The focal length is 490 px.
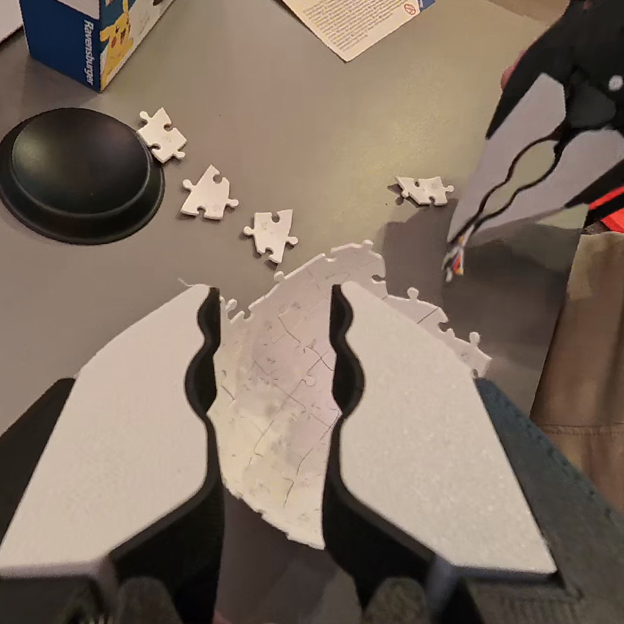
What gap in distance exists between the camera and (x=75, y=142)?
267 millimetres

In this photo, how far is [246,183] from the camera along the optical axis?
315 mm

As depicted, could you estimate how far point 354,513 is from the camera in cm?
6.8

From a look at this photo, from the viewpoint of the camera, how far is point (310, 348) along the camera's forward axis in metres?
0.232

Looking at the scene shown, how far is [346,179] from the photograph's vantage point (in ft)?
1.140

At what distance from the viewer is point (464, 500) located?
7.1cm

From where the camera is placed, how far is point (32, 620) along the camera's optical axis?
0.173 ft

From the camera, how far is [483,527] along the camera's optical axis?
67 mm

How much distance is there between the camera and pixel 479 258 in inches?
14.34

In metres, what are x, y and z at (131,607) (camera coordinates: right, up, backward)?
(-0.021, -0.034, -0.054)
